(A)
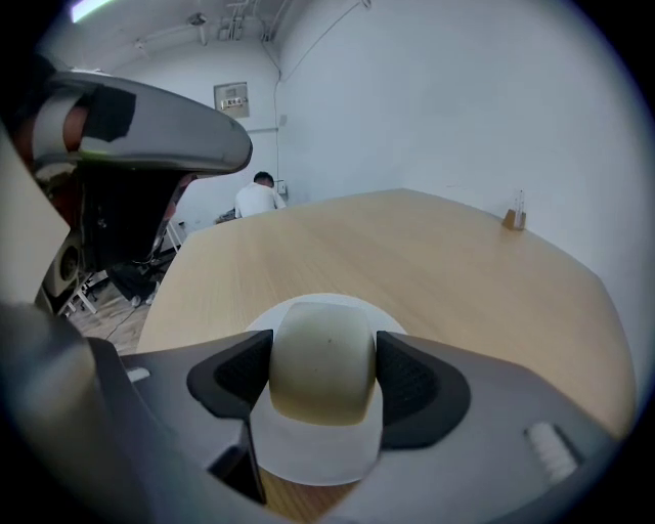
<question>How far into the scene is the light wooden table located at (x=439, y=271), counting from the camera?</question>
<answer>approx. 216 mm</answer>
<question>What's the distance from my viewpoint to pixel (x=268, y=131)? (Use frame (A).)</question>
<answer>approx. 1789 mm</answer>
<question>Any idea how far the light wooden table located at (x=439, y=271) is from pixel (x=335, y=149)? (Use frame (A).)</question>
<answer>approx. 1228 mm</answer>
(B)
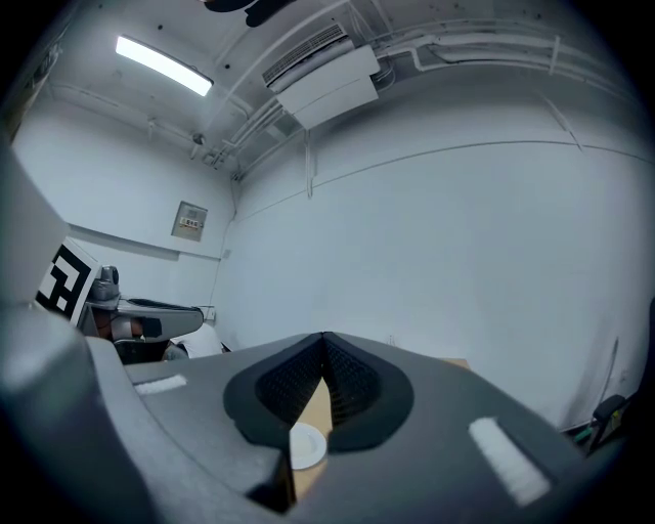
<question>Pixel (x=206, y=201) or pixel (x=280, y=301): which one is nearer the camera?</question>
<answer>pixel (x=280, y=301)</answer>
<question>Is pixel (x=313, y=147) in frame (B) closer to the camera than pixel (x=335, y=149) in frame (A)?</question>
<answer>nope</answer>
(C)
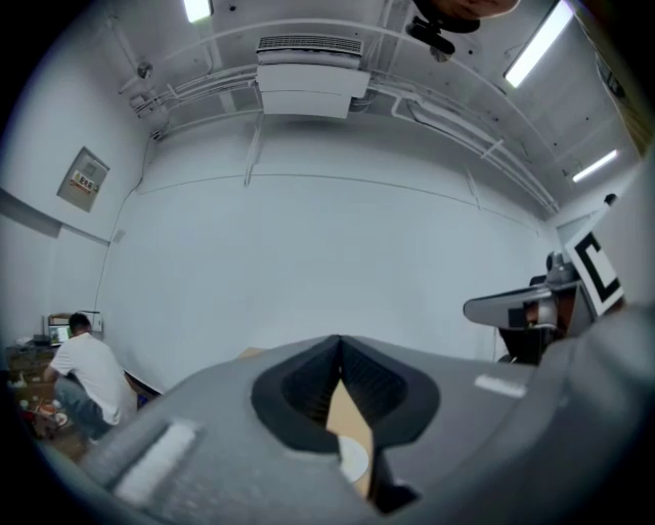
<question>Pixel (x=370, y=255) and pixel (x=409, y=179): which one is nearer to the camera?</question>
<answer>pixel (x=370, y=255)</answer>
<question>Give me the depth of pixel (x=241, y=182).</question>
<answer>approx. 1166 mm</answer>
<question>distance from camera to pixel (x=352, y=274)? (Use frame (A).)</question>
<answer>approx. 230 mm</answer>
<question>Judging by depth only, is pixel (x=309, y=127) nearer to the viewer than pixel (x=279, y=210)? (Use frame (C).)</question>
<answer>nope</answer>
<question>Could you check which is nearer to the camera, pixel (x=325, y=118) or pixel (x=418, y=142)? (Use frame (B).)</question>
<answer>pixel (x=418, y=142)</answer>
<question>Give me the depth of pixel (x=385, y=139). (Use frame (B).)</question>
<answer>approx. 1153 mm</answer>
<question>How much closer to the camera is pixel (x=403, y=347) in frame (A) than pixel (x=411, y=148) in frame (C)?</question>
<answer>1519 mm</answer>
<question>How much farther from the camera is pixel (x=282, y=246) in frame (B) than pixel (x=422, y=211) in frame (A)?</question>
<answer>1125 mm</answer>
